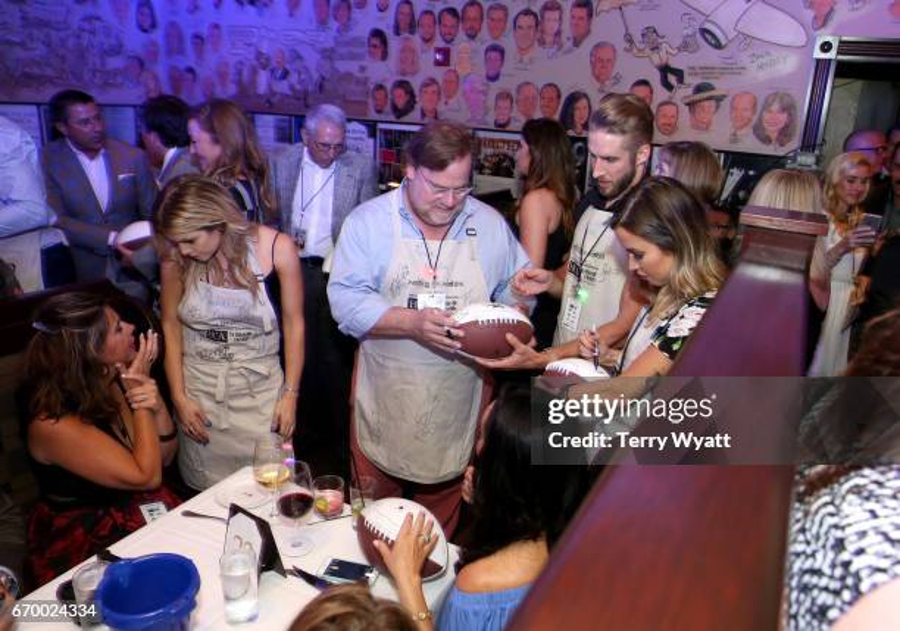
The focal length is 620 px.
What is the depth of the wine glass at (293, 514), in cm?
202.1
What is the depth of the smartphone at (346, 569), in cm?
188.9
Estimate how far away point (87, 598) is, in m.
1.68
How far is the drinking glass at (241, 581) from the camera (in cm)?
170.8
